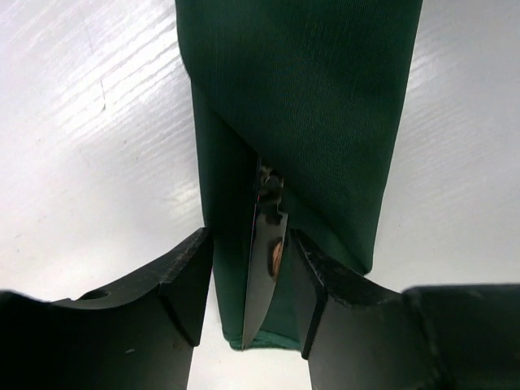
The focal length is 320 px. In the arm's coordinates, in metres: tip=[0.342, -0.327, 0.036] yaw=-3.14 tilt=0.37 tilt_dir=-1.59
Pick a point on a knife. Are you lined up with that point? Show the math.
Knife: at (270, 221)
Where the gripper would land: (250, 230)
Offset right in the picture ≈ 0.010 m
Offset up in the picture ≈ 0.005 m
Picture right, in the arm's axes = (cos(yaw), sin(yaw)) = (cos(-3.14), sin(-3.14)) = (-1.000, -0.002)
Picture up, in the arm's axes = (-sin(yaw), cos(yaw)) = (0.002, -1.000)
Move = offset right × picture right + offset up × picture up = 0.010 × (-1.000, -0.002) + 0.005 × (0.002, -1.000) = (-0.010, -0.005) m
Goal = tip + move = (0.342, -0.327) + (-0.010, -0.005) = (0.332, -0.332) m
Distance to move = √((-0.010)² + (-0.005)²) = 0.011 m
Lined up (within 0.02 m)? 0.011 < 0.02, so yes
